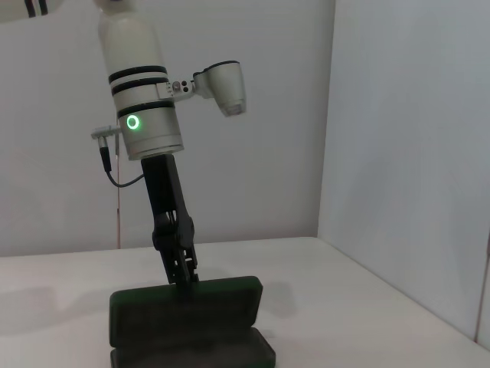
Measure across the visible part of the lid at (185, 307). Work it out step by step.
Physical span: about 5.4 cm
Endpoints: (183, 289), (189, 339)
Span in the image = sqrt((189 - 183)^2 + (339 - 289)^2) = 50 px
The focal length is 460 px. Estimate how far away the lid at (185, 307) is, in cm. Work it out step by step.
Depth = focal length * physical span / span in the image = 460 * 5.4 / 50 = 49.7 cm
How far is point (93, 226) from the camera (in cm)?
79.9
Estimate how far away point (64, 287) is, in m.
0.659
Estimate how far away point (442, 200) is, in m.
0.579
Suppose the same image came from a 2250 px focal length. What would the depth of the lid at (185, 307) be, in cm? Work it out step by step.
Depth = focal length * physical span / span in the image = 2250 * 5.4 / 50 = 243.0 cm
